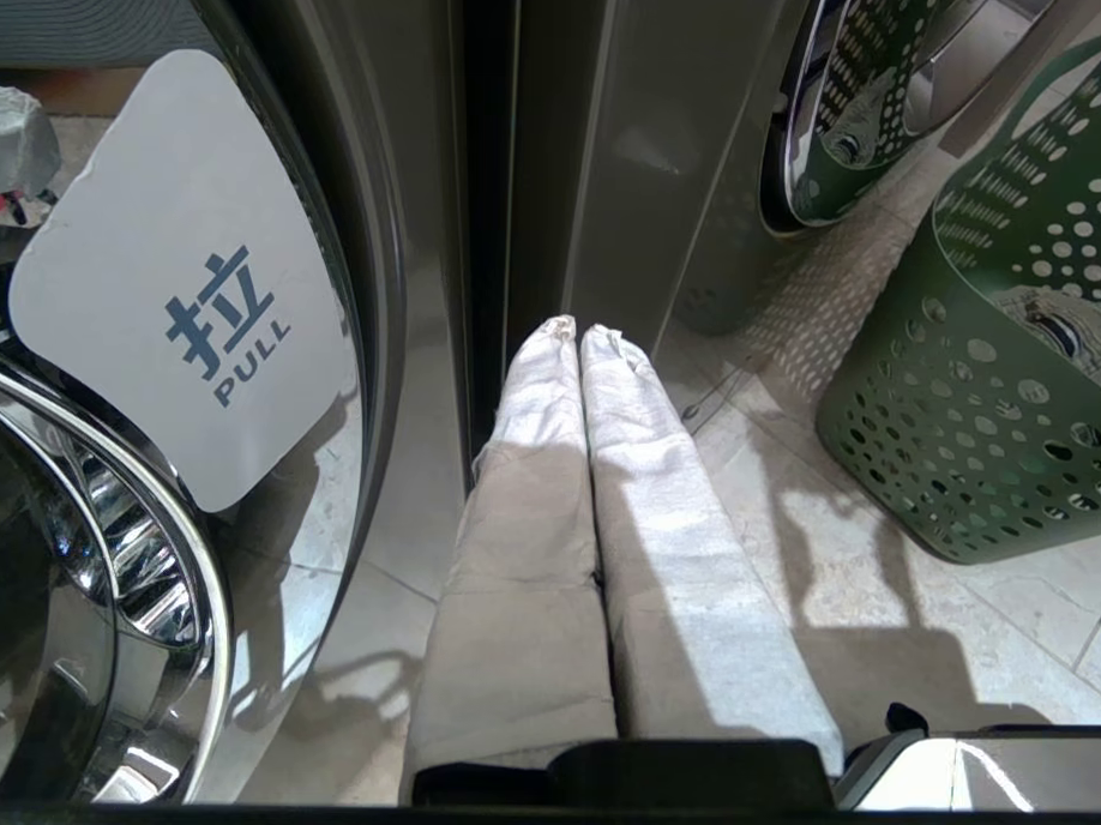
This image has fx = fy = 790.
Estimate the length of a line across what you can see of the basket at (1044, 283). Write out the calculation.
Physical size ≈ 35.0 cm
Edge pixels: (1044, 68), (1044, 547)
Size in the image = 547 - 68 = 479 px
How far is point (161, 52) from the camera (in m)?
0.116
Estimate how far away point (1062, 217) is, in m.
0.767
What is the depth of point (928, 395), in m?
0.584
